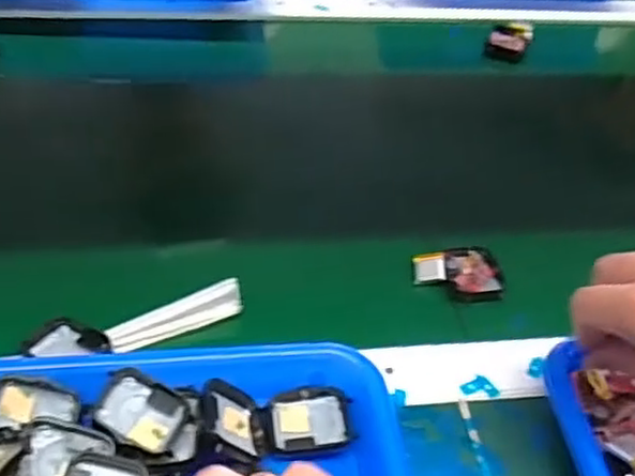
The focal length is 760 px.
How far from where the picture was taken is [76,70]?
42.10 inches

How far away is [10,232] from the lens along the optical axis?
1086 millimetres

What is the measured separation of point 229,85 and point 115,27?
34.9cm

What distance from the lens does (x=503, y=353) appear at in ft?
1.522

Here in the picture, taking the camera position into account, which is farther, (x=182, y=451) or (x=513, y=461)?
(x=513, y=461)

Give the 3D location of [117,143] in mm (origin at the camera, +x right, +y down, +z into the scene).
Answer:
(-286, -132, 1093)

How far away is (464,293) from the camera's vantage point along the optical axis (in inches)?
19.35

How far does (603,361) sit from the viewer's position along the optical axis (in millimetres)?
398

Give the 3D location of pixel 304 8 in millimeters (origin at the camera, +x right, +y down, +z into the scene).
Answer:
(-13, -217, 748)

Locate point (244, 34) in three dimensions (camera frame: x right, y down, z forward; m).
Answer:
(-0.072, -0.195, 0.758)

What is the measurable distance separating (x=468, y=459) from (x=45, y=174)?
85.5 cm

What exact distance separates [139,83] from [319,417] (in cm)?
78.8

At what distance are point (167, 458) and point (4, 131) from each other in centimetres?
84.4

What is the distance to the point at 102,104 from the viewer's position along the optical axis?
3.557ft

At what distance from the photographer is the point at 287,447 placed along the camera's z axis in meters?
0.388

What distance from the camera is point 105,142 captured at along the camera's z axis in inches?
42.97

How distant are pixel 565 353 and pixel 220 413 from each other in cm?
19.3

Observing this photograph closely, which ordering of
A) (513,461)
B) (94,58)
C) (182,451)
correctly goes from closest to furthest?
(182,451), (513,461), (94,58)

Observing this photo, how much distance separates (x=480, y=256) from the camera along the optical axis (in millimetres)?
515

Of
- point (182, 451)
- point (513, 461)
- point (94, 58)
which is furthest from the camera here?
point (94, 58)
